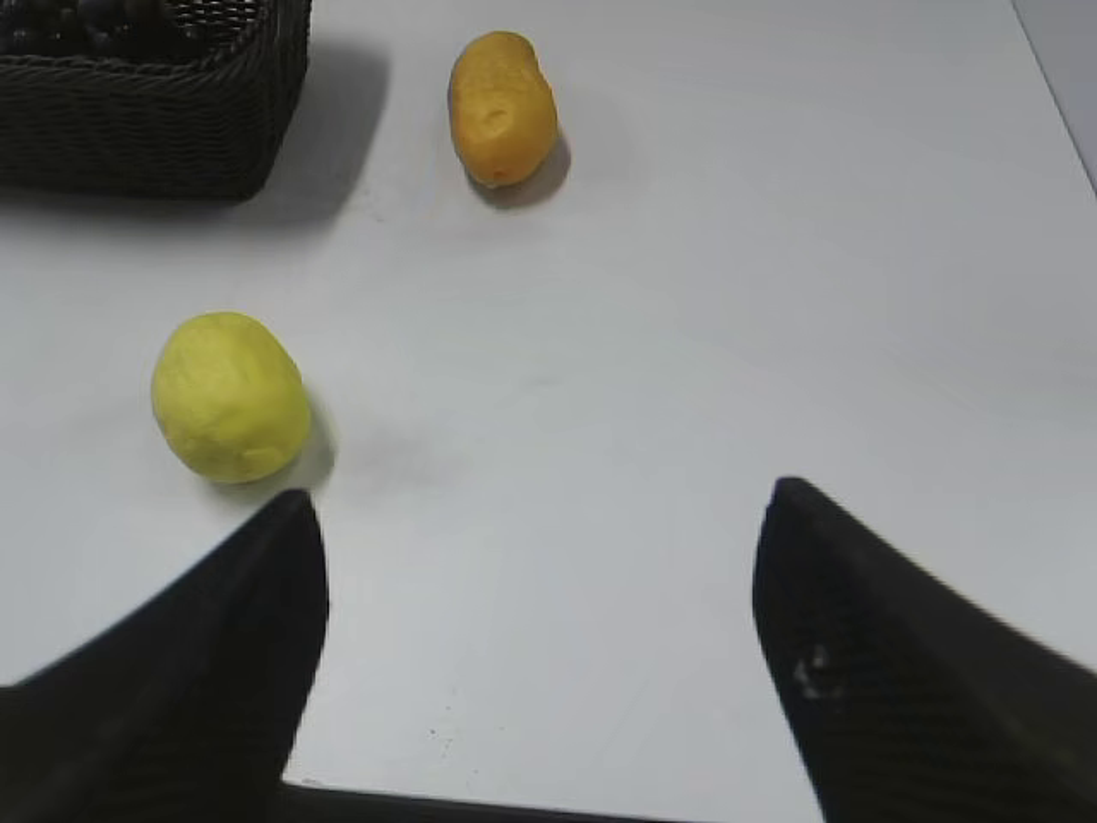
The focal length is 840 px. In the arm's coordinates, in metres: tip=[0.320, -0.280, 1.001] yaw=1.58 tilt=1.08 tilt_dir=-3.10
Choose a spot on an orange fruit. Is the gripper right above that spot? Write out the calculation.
Orange fruit: pixel (503, 107)
Spot straight below the gripper: below the picture
Error right in the picture ≈ -0.027 m
Error up in the picture ≈ 0.366 m
Picture right, in the arm's axes = (cos(yaw), sin(yaw)) = (cos(1.58), sin(1.58)) = (-0.009, 1.000)
Picture up, in the arm's axes = (-sin(yaw), cos(yaw)) = (-1.000, -0.009)
Move = error right × picture right + error up × picture up = -0.027 × (-0.009, 1.000) + 0.366 × (-1.000, -0.009) = (-0.366, -0.030) m
Target = tip + move = (0.320, -0.280) + (-0.366, -0.030) = (-0.046, -0.310) m
Length of the move = √((-0.366)² + (-0.030)²) = 0.367 m
Lined up (within 0.02 m)? 0.367 ≥ 0.02, so no
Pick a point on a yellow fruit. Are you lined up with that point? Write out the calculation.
Yellow fruit: pixel (232, 396)
Spot straight below the gripper: below the picture
Error right in the picture ≈ -0.137 m
Error up in the picture ≈ 0.160 m
Picture right, in the arm's axes = (cos(yaw), sin(yaw)) = (cos(1.58), sin(1.58)) = (-0.009, 1.000)
Picture up, in the arm's axes = (-sin(yaw), cos(yaw)) = (-1.000, -0.009)
Move = error right × picture right + error up × picture up = -0.137 × (-0.009, 1.000) + 0.160 × (-1.000, -0.009) = (-0.159, -0.138) m
Target = tip + move = (0.320, -0.280) + (-0.159, -0.138) = (0.161, -0.418) m
Length of the move = √((-0.159)² + (-0.138)²) = 0.211 m
Lined up (within 0.02 m)? 0.211 ≥ 0.02, so no
